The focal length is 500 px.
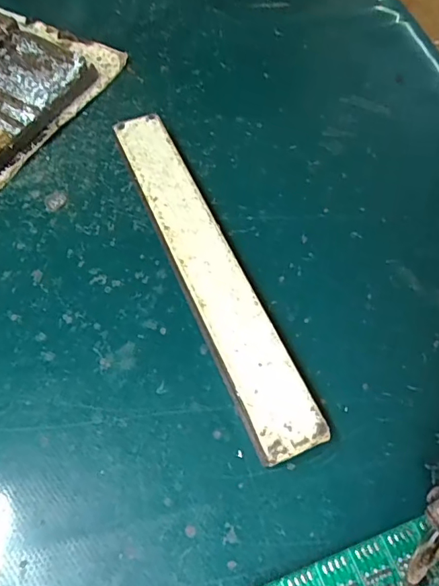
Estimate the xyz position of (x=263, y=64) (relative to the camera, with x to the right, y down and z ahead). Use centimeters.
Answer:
(3.0, -15.5, 34.0)

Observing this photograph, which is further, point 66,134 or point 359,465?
point 66,134

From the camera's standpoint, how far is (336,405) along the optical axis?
21.9 cm

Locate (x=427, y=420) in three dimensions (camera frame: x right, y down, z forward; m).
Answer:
(0.089, 0.055, 0.216)

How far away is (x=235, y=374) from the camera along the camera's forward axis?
0.680 ft

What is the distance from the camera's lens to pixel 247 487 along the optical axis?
20.1 centimetres

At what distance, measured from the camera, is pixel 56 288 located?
0.248 meters

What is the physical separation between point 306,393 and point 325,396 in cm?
2.2

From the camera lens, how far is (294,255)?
26.0 cm

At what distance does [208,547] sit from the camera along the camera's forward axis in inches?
7.50

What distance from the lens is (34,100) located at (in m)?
0.297

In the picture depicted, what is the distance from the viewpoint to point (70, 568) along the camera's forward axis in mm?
187

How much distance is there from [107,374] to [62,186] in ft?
0.388

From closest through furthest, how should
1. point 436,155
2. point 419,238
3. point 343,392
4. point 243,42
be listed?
1. point 343,392
2. point 419,238
3. point 436,155
4. point 243,42

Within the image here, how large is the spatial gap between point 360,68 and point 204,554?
305mm

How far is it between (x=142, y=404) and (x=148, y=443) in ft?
0.057

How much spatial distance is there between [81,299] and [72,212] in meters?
0.056

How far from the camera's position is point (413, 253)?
25.8cm

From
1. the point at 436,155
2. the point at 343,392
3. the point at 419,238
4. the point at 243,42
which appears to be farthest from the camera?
the point at 243,42

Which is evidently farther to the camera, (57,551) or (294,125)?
(294,125)

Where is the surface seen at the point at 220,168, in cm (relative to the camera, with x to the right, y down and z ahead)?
(0.1, -7.2, 28.9)

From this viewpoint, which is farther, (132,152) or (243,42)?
(243,42)

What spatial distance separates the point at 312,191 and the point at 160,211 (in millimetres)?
89
